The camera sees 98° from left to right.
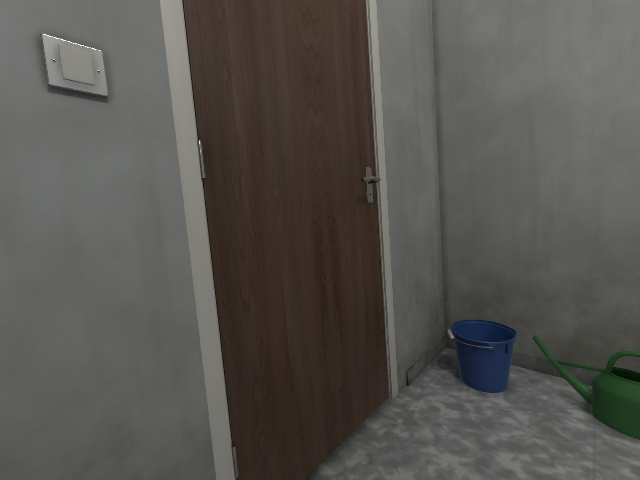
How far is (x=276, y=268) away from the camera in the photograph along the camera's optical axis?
86.0 centimetres

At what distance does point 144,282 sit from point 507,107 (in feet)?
5.704

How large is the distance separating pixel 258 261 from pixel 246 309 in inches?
5.43

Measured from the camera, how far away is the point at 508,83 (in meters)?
1.412

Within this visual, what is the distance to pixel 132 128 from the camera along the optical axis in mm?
578

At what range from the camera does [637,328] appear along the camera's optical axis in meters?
1.201

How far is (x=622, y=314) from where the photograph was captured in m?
1.227

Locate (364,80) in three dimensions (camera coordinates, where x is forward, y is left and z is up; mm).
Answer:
(1181, -187, 670)

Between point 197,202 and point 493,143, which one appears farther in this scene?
point 493,143

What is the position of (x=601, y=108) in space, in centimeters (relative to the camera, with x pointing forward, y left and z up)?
(120.0, -120.1, 56.1)

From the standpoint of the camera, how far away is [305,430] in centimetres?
95.0

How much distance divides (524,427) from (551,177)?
1.103 meters

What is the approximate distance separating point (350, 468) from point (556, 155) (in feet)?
5.238

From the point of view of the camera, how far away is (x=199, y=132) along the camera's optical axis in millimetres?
691

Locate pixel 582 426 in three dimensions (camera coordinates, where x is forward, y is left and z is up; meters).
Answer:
(1.091, -1.019, -0.724)

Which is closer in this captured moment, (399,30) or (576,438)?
(576,438)

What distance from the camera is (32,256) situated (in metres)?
0.476

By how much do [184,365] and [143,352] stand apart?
0.099 meters

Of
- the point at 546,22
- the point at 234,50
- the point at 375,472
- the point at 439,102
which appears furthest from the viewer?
the point at 439,102

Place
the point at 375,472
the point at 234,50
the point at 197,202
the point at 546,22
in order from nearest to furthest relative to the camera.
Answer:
1. the point at 197,202
2. the point at 234,50
3. the point at 375,472
4. the point at 546,22

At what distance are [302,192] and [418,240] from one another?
0.841 m

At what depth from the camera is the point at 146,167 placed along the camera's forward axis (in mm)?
596

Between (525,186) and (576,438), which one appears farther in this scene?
(525,186)
